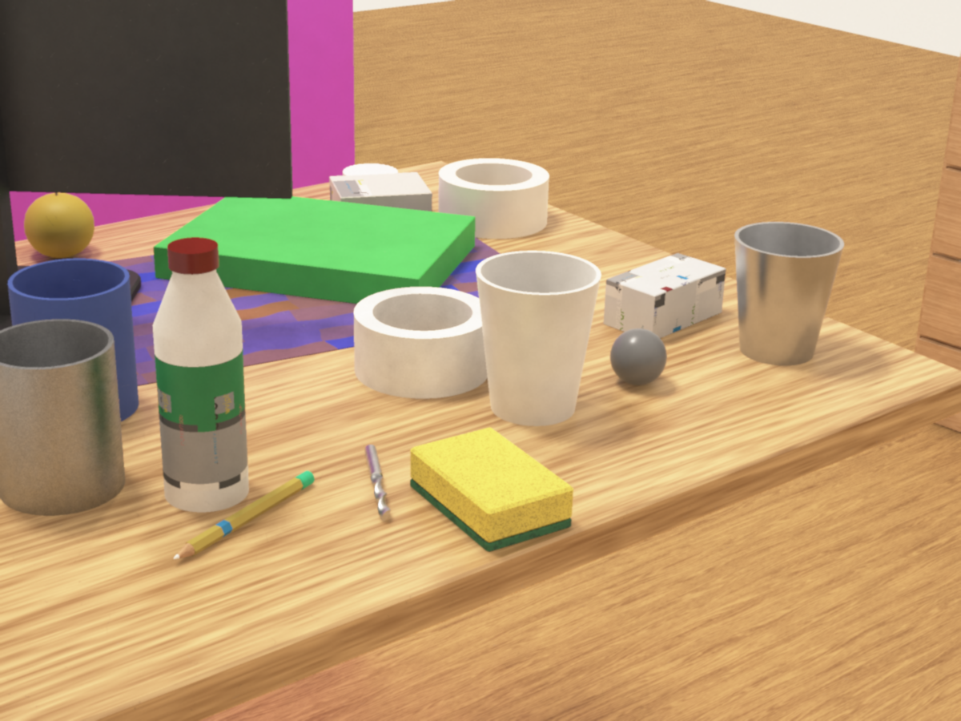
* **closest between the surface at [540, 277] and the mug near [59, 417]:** the mug near [59, 417]
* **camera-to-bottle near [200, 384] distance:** 35.4 inches
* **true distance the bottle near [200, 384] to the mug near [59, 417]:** 3.5 inches
